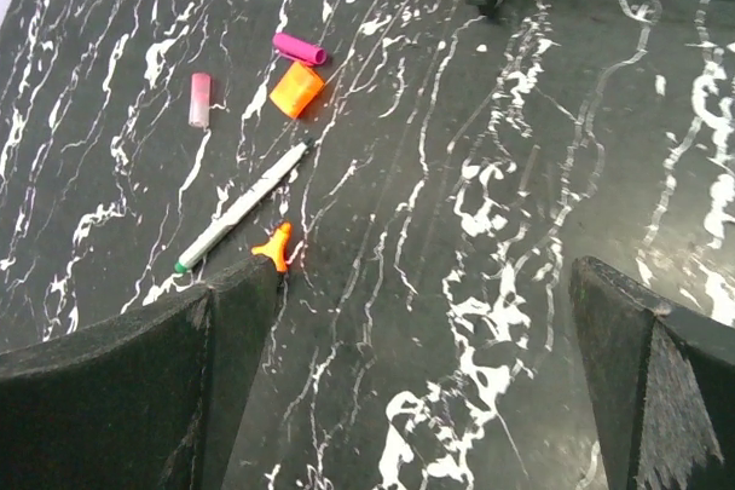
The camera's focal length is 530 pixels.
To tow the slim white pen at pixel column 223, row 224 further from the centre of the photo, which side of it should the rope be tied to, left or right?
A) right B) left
B
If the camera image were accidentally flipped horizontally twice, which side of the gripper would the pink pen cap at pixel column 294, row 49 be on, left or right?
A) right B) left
B
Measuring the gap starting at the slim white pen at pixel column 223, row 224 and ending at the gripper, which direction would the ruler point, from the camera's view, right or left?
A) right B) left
A
